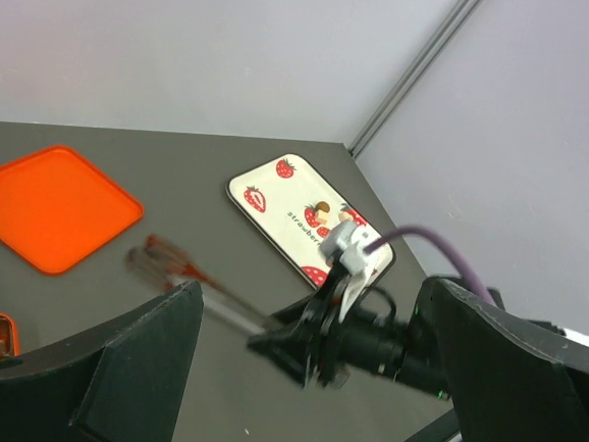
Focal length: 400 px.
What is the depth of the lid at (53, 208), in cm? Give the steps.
Real size ≈ 18.9 cm
Opposite edges: (1, 166), (101, 247)
Apparent size = √((101 - 1)² + (247 - 166)²) = 129 px
Depth = focal length × real size / apparent size = 400 × 18.9 / 129 = 58.6 cm
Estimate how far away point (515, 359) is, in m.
0.086
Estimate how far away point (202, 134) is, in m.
0.851
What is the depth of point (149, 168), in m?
0.724
